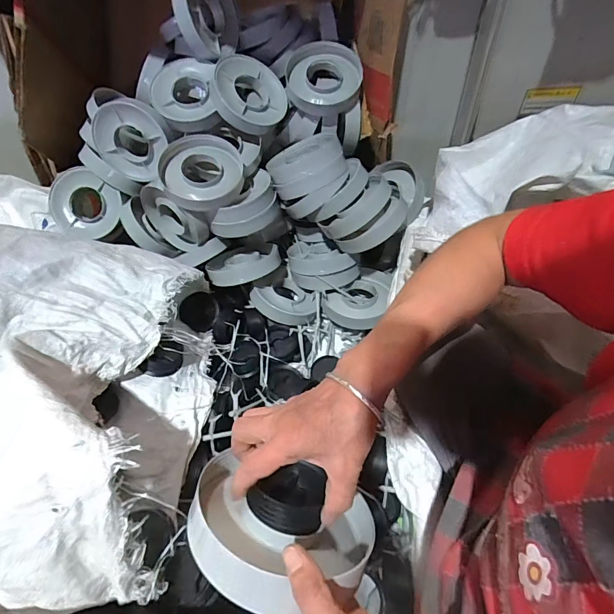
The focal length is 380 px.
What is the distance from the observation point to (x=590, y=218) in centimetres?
26.8

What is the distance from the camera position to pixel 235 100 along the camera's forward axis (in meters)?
0.748

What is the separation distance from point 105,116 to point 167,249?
0.282 meters

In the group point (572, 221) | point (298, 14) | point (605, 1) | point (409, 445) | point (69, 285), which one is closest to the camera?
point (572, 221)

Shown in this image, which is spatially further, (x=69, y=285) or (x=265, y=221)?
(x=265, y=221)

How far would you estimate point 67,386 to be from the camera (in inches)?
18.99

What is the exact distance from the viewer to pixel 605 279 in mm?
251

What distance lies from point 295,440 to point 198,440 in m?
0.348

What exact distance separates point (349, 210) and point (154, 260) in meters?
0.376

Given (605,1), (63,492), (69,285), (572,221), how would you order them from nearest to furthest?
1. (572,221)
2. (63,492)
3. (69,285)
4. (605,1)

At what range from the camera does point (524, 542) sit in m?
0.248

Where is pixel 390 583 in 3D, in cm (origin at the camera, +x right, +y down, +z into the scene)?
(11.3, 37.7, 53.2)

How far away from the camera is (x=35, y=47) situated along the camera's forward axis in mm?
754

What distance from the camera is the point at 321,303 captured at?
78.9 cm

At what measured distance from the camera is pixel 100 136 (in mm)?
768

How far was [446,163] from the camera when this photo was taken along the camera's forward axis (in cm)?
61.6

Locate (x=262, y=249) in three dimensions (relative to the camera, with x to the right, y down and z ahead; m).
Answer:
(-0.100, -0.129, 0.842)

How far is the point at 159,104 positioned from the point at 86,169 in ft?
0.681

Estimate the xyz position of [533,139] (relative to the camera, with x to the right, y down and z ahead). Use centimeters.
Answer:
(39.3, -29.1, 65.5)

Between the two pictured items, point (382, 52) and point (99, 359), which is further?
point (382, 52)

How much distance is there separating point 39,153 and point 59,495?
0.734m

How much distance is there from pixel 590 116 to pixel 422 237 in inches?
16.61

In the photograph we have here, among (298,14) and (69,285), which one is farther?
(298,14)
